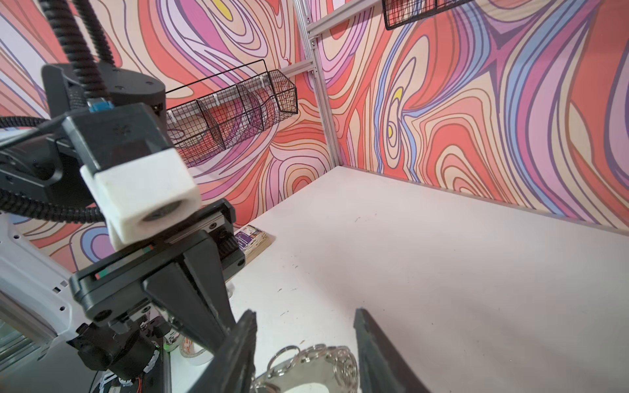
Need the closer of pixel (x=208, y=18) and pixel (x=198, y=314) to the camera.
pixel (x=198, y=314)

Estimate the real-world distance between pixel (x=198, y=314) and pixel (x=366, y=250).
16.6 in

Where along the depth axis is pixel (x=281, y=153), counting from the camera?
32.1 in

Estimate how far pixel (x=293, y=240) lies from pixel (x=464, y=260) in the physical scene.
15.1 in

Tell me how far into the scene pixel (x=293, y=240) sits, measured from the camera.
23.9 in

Work out how far pixel (x=483, y=107) is from pixel (x=208, y=18).
28.0 in

Could you check if pixel (x=366, y=250) is closer to the camera than 9.1 in? Reply YES or NO.
NO

What is the depth value of pixel (x=483, y=107)?
18.7 in

